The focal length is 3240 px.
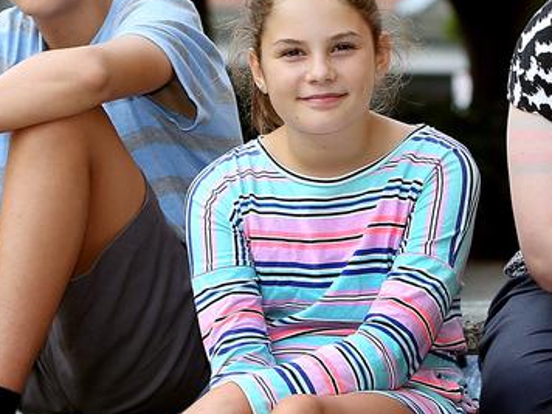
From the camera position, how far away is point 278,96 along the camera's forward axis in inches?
228

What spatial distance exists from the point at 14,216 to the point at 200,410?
83cm

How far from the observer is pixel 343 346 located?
5.37 meters

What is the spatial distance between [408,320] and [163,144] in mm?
1437

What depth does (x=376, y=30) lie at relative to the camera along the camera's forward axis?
593cm

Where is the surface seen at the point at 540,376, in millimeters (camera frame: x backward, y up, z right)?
(-5672, -296, 462)

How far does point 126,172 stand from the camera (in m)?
6.22

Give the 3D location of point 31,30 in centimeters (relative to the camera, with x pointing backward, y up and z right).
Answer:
(-693, 38, -52)

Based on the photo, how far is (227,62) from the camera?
6.95 metres

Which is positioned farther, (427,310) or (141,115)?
(141,115)

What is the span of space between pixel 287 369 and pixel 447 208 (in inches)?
21.1

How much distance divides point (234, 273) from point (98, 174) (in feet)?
1.81

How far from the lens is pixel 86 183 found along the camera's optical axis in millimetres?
6009

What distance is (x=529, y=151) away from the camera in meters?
5.91

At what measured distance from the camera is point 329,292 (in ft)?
18.8

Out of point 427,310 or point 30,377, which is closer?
point 427,310

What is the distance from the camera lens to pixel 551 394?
5.61 m

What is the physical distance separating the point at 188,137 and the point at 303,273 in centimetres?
107

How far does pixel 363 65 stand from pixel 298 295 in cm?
42

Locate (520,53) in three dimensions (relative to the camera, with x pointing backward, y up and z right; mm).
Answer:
(-6113, 290, 461)

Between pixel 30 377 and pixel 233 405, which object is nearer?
pixel 233 405
